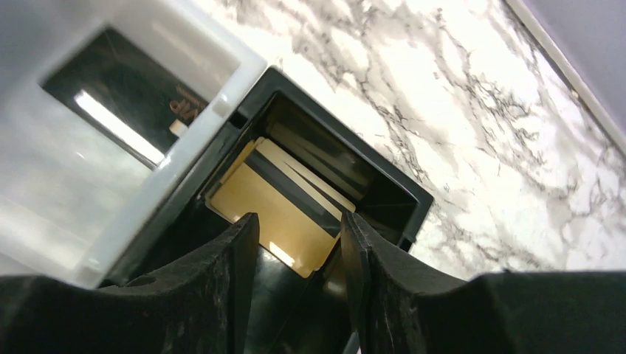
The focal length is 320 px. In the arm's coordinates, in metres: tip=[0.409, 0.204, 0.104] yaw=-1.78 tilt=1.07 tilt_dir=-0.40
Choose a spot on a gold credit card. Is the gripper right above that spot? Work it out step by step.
Gold credit card: pixel (272, 188)
Spot straight below the gripper: (269, 222)
Offset right in the image ≈ 0.001 m
Offset up in the image ≈ 0.024 m
Image right, in the arm's axes = (cos(yaw), sin(yaw)) = (cos(-1.78), sin(-1.78)) = (-0.208, -0.978)
Image up, in the arm's axes = (-sin(yaw), cos(yaw)) = (0.978, -0.208)
Move = offset right * image right + offset up * image up = 0.001 * (-0.208, -0.978) + 0.024 * (0.978, -0.208) = (0.023, -0.006) m
Goal = tip + move = (0.409, 0.204) + (0.023, -0.006) = (0.432, 0.198) m
Length of the move = sqrt(0.023^2 + (-0.006)^2) = 0.024 m
Lined up (within 0.02 m)? 0.024 >= 0.02, so no
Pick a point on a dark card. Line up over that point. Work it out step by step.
Dark card: pixel (111, 84)
Spot straight below the gripper: (269, 222)
Offset right in the image ≈ -0.102 m
Offset up in the image ≈ 0.085 m
Image right, in the arm's axes = (cos(yaw), sin(yaw)) = (cos(-1.78), sin(-1.78)) = (-0.208, -0.978)
Image up, in the arm's axes = (-sin(yaw), cos(yaw)) = (0.978, -0.208)
Move = offset right * image right + offset up * image up = -0.102 * (-0.208, -0.978) + 0.085 * (0.978, -0.208) = (0.104, 0.082) m
Goal = tip + move = (0.409, 0.204) + (0.104, 0.082) = (0.513, 0.286) m
Length of the move = sqrt(0.104^2 + 0.082^2) = 0.132 m
Lined up to begin with (within 0.02 m)? 0.132 >= 0.02, so no
